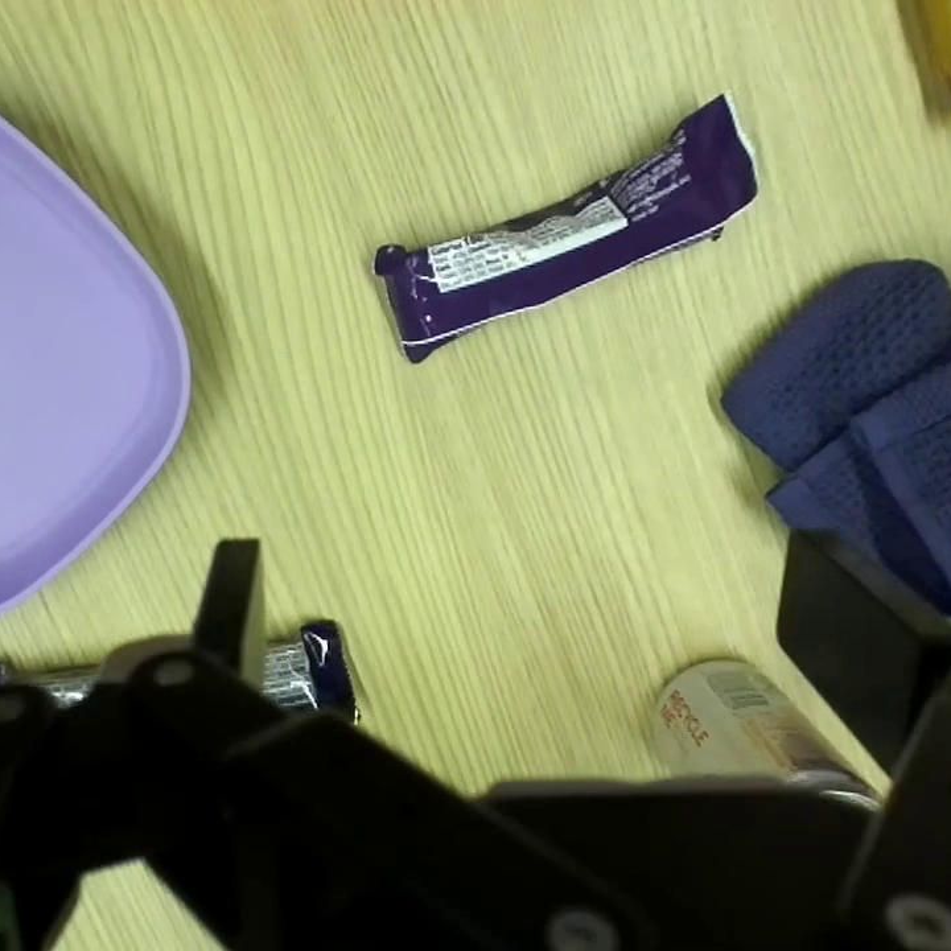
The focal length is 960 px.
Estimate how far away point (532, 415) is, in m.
0.40
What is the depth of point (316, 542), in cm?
40.7
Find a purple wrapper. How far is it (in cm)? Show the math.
Location: (476, 279)
Endpoints: (393, 312), (752, 151)
Apparent span = √((752 − 393)² + (312 − 151)²) = 393 px
Real span ≈ 14.4 cm
Depth = focal length × real span / apparent span = 960 × 14.4 / 393 = 35.2 cm
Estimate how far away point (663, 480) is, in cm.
40.0
